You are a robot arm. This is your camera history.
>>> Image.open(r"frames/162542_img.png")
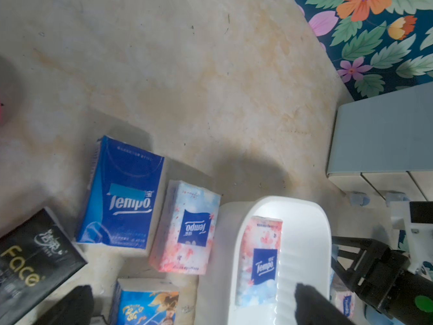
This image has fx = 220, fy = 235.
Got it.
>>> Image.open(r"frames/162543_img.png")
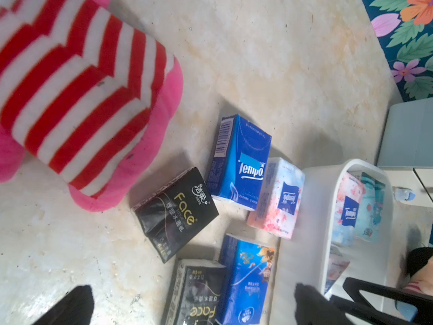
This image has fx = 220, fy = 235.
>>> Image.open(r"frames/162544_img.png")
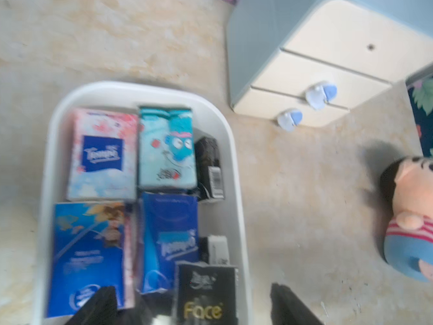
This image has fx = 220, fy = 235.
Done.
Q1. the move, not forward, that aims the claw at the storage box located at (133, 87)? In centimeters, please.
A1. 6.0 left; 6.4 up

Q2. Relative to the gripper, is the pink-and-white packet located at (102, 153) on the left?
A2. Yep

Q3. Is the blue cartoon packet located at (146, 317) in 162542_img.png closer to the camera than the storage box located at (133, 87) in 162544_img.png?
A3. Yep

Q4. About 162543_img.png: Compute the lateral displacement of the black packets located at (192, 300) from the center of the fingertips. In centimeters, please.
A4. 0.4 left

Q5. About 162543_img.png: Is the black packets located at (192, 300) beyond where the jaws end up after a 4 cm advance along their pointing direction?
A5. Yep

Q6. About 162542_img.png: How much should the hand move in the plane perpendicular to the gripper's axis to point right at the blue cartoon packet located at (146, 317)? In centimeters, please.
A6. 4.1 left; 8.4 down

